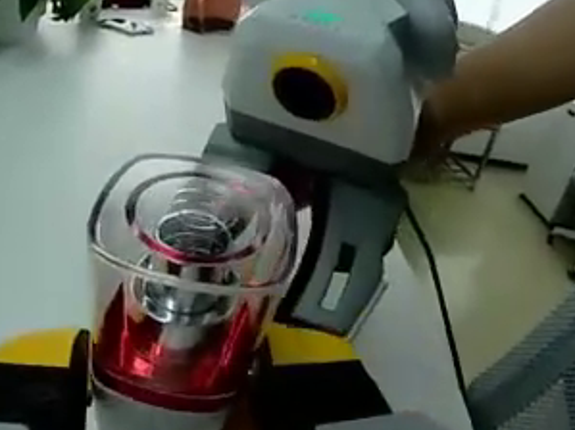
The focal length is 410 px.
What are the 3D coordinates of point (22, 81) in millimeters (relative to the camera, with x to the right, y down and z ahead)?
(-391, -194, 487)

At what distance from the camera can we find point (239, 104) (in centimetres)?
15.1

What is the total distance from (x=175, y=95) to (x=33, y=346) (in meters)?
0.537

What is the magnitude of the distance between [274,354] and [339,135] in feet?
0.262

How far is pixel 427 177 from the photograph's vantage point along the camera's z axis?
2498 millimetres

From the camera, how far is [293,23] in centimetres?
11.9

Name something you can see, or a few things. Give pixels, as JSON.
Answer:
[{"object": "glossy clear-capped bottle", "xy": [174, 346]}]

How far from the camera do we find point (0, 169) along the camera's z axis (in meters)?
0.315

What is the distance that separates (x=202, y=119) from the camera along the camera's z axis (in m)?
0.514

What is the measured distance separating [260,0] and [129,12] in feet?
3.803

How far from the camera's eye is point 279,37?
12.0 cm

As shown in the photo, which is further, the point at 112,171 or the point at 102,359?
the point at 112,171

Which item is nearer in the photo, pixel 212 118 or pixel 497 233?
pixel 212 118

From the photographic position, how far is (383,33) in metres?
0.119

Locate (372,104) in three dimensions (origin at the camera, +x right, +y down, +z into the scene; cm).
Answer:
(2.9, -3.5, 12.9)

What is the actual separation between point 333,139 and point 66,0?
77.2cm

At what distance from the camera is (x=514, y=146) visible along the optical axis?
2.823 m

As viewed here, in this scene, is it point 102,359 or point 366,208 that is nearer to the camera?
point 102,359
